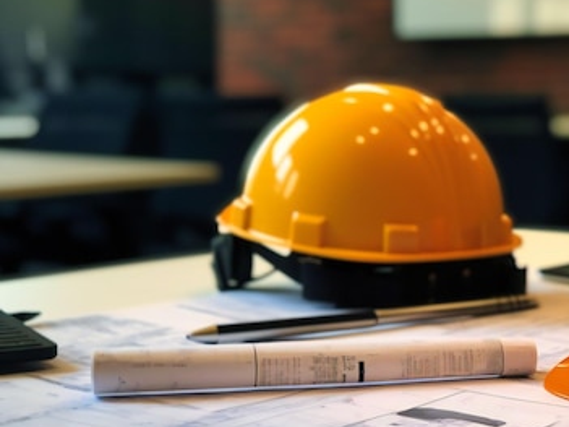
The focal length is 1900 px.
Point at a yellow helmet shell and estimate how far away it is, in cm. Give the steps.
Pixel: (373, 182)
Edge pixels: (247, 176), (500, 189)
Size in pixels = √((500 - 247)² + (189 - 176)²) = 253 px
Real size ≈ 25.2 cm
Distance = focal length · real size / size in pixels = 1900 · 25.2 / 253 = 189.2 cm
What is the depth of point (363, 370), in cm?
153.2
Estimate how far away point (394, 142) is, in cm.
187.5
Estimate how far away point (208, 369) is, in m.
1.496
